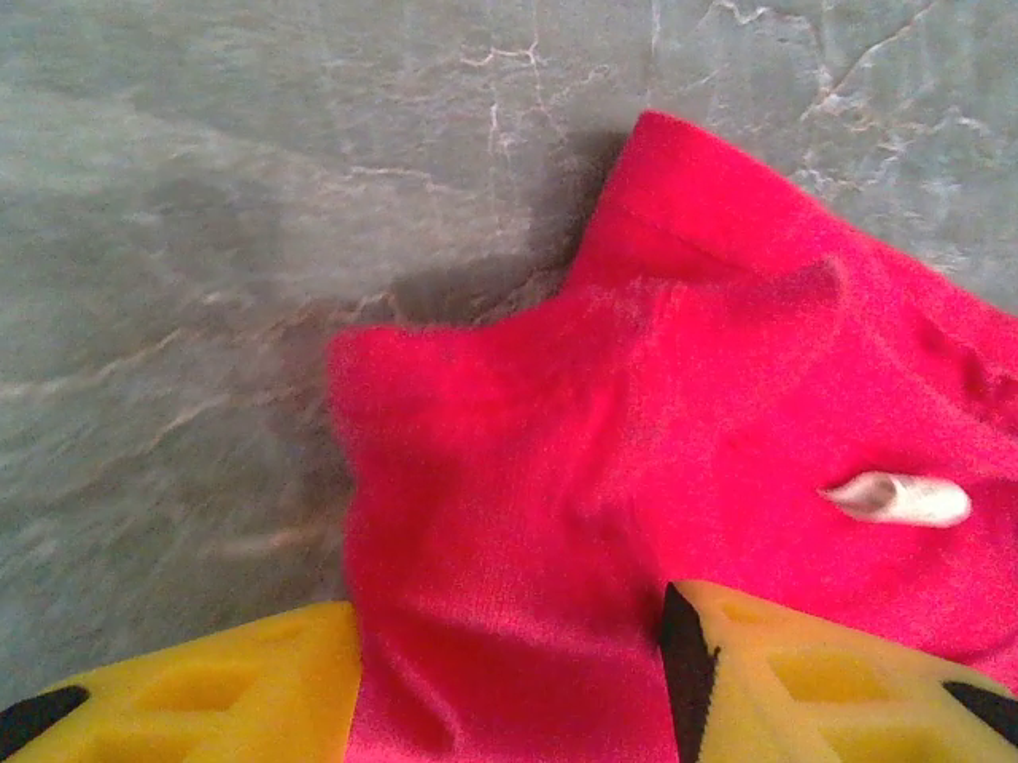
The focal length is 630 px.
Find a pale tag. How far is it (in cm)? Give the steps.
Position in the image: (899, 499)
Endpoints: (895, 522), (899, 474)
Apparent size = sqrt((899 - 895)^2 + (522 - 474)^2) = 48 px
True size: about 1.1 cm
Depth = focal length * true size / apparent size = 630 * 1.1 / 48 = 14.4 cm
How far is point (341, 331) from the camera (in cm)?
9.6
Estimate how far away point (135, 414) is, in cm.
8.6
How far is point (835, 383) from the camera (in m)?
0.124
